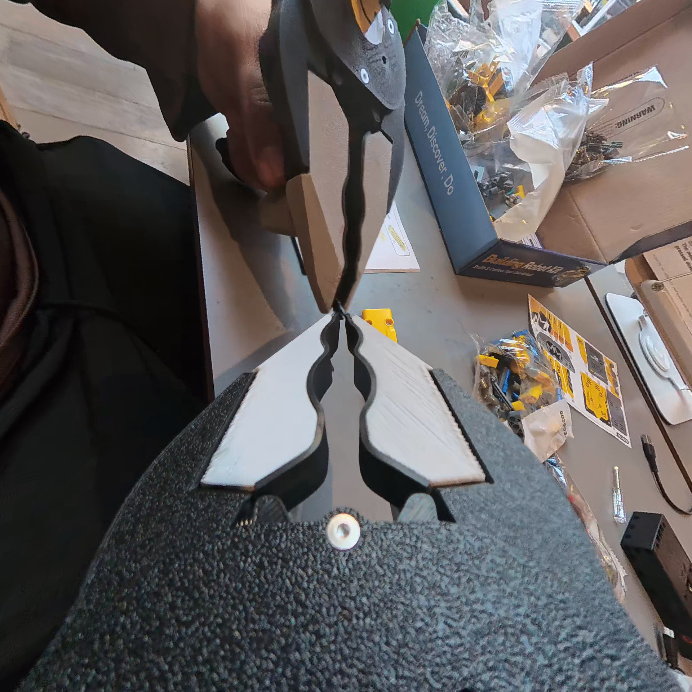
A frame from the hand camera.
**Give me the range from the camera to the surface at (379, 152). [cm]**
15.9 cm

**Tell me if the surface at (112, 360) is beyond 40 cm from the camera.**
nope

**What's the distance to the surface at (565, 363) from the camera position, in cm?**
36.0 cm

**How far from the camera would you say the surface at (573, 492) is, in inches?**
10.2 in

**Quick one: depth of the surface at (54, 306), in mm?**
224 mm

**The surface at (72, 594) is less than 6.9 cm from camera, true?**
nope

